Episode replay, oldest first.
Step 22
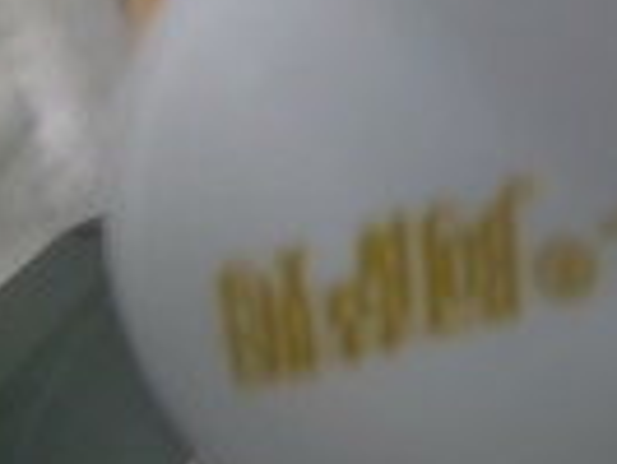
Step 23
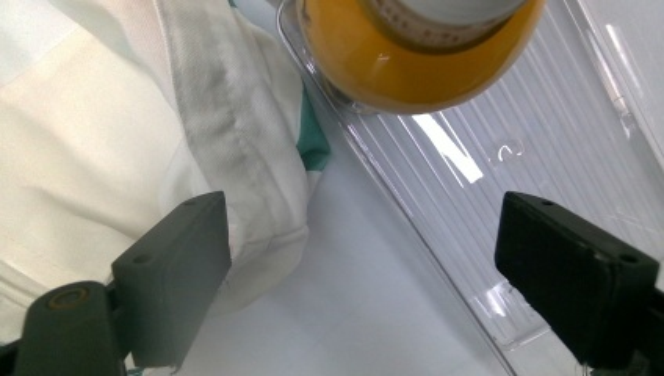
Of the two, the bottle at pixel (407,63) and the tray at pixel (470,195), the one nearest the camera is the bottle.
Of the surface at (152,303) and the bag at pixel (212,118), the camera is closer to the surface at (152,303).
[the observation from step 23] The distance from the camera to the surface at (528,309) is 24 cm.
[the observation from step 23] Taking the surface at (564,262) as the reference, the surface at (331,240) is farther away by 16 cm.
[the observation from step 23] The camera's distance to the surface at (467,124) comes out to 21 cm.
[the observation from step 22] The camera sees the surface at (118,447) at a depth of 8 cm.
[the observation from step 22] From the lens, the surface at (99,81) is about 16 cm away.
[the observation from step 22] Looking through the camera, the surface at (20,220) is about 15 cm away.
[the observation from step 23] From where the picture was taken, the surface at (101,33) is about 20 cm away.
